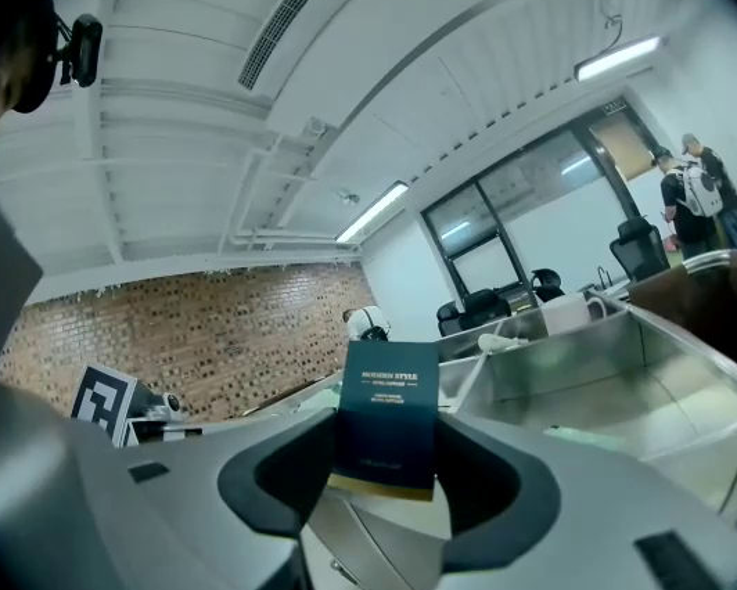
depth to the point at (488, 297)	164.8cm.
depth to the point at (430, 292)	293.4cm.
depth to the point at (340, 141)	151.7cm.
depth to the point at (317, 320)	282.4cm.
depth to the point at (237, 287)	227.7cm.
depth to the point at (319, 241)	280.9cm.
